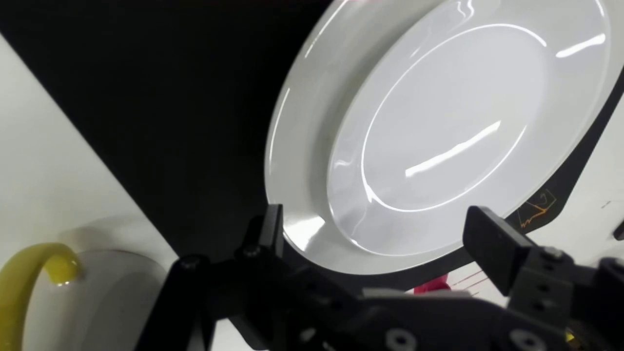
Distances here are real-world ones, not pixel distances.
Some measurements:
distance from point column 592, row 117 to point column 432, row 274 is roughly twenty-one centimetres
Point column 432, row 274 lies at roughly thirty-eight centimetres from the camera.
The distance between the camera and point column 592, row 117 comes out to twenty-five centimetres.
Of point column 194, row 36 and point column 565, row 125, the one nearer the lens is point column 194, row 36.
